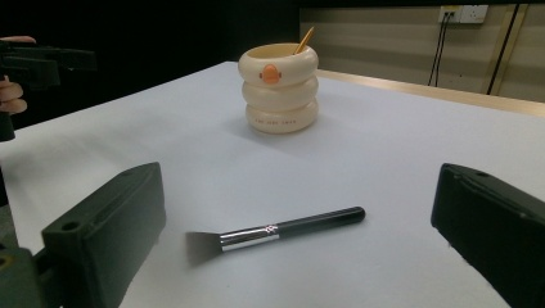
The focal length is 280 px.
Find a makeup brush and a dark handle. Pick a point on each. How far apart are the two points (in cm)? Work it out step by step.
Makeup brush: pixel (207, 244), depth ≈ 22.1 cm
Dark handle: pixel (328, 221), depth ≈ 22.6 cm
Offset in the image plane ≈ 9.8 cm
Depth offset = 22.6 − 22.1 = 0.5 cm
Straight-line distance = √(offset in the image plane² + depth offset²) = √(9.8² + 0.5²) = 9.8 cm
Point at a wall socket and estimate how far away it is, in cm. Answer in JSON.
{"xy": [468, 14], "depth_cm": 117.2}
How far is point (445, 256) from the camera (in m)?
0.196
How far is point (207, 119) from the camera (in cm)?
43.8
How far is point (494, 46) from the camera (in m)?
1.188
